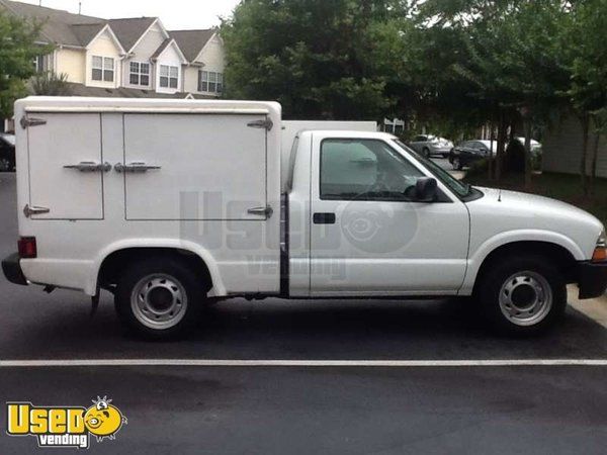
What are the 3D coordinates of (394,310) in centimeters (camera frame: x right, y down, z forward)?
(92, 84, 814)

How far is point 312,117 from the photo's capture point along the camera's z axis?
70.1 feet

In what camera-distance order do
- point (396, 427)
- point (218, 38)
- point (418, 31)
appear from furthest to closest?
point (218, 38) > point (418, 31) > point (396, 427)

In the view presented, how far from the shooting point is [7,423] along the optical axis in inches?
196

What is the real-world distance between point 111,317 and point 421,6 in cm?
1564

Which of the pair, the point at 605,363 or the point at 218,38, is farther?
the point at 218,38

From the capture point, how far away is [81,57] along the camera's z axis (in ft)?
156

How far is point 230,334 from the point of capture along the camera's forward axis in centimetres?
725

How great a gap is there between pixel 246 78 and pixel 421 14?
4941mm

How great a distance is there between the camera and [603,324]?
7.66 m

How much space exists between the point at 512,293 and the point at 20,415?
13.5 ft

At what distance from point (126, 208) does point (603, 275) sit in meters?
4.08

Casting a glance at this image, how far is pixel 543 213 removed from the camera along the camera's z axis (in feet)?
22.5

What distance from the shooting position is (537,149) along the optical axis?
31703 mm

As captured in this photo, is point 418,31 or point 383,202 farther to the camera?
point 418,31

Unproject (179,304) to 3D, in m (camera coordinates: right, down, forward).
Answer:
(-1.05, 0.66, 6.84)

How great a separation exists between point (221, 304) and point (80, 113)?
2.73m

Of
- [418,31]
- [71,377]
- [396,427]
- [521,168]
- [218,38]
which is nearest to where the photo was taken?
[396,427]

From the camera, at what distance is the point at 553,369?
6.22 metres

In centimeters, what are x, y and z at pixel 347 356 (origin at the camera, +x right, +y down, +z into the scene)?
(36, 105, 655)

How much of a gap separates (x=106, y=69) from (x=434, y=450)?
155 feet

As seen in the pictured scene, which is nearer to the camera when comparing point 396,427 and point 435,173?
point 396,427

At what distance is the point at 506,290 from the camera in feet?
22.9
